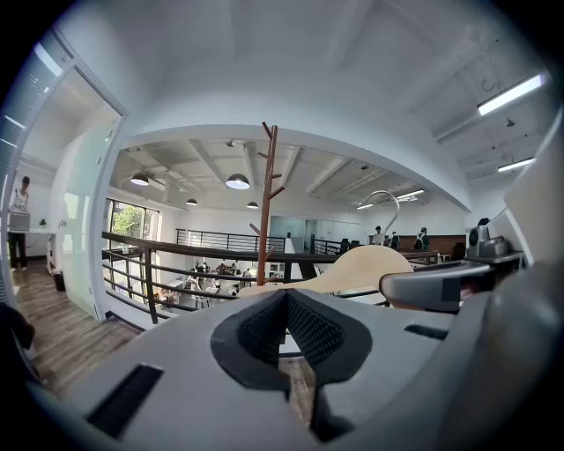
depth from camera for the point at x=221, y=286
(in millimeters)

roughly 5869 mm

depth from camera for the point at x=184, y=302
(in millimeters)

roughly 4770 mm

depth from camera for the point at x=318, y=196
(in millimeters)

roughly 6879 mm

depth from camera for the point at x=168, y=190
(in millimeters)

roughly 3801 mm

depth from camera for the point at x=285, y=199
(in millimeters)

roughly 6742 mm

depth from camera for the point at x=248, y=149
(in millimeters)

roughly 3810 mm

